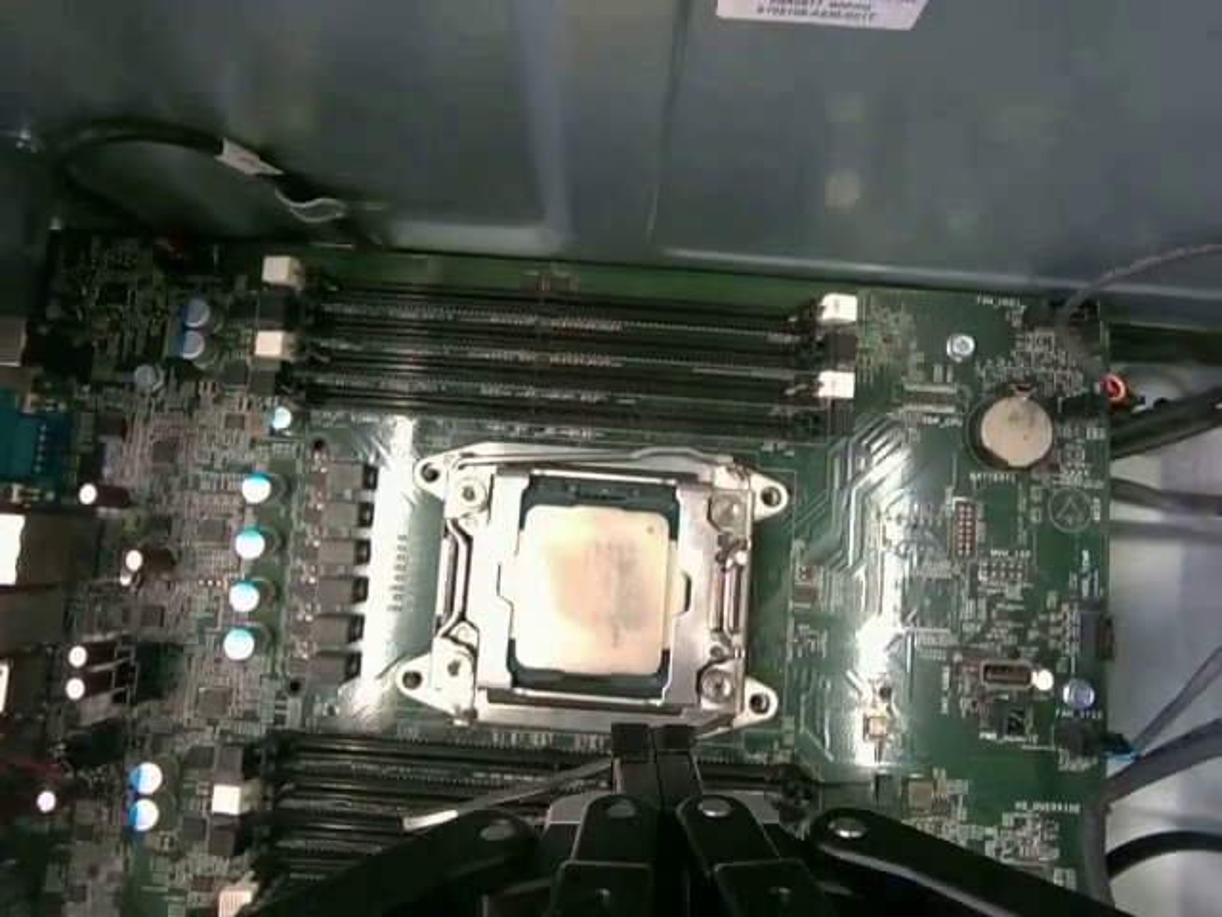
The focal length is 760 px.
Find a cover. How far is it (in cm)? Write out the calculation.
Position in the image: (718, 575)
Edges: (567, 729), (580, 450)
Apparent size = √((580 - 567)² + (729 - 450)²) = 279 px
True size ≈ 7.5 cm
Distance from the camera = focal length · true size / apparent size = 760 · 7.5 / 279 = 20.4 cm
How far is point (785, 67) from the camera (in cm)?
12.5
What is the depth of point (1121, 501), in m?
0.226
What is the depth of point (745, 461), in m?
0.211
